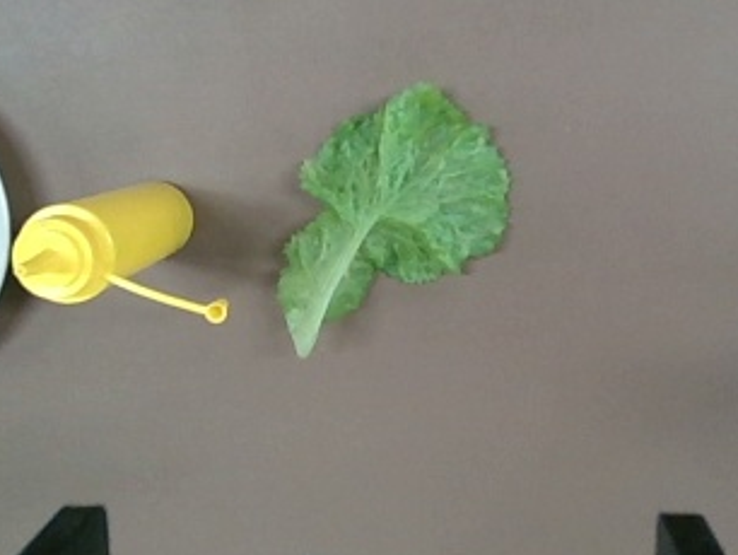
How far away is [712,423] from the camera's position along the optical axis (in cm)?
58.4

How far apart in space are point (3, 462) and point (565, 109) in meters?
0.424

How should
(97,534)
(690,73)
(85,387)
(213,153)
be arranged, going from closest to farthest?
(97,534)
(690,73)
(213,153)
(85,387)

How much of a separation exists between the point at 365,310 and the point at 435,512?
0.460ft

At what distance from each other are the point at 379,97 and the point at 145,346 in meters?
0.216

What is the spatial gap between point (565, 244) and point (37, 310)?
335mm

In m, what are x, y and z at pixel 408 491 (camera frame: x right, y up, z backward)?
(0.027, -0.136, -0.613)

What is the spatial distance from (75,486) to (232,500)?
102 mm

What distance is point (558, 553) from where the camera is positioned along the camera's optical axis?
0.612 metres

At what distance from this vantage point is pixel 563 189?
0.564 meters

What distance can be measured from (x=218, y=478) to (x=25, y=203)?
0.212 metres

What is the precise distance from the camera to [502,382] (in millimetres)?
593

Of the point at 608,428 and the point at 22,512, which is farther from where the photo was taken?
the point at 22,512

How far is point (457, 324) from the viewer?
58.8 cm

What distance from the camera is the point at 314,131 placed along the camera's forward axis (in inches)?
22.53

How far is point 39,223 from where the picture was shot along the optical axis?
1.464ft

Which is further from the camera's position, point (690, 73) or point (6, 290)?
point (6, 290)

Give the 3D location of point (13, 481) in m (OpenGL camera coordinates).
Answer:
(-0.229, -0.130, -0.638)

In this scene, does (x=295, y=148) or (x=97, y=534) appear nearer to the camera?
(x=97, y=534)

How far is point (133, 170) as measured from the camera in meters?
0.588

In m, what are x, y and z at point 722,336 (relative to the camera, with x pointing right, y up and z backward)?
(0.221, -0.037, -0.572)

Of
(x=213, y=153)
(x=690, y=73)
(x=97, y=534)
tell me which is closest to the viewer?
(x=97, y=534)

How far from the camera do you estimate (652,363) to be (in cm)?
58.0
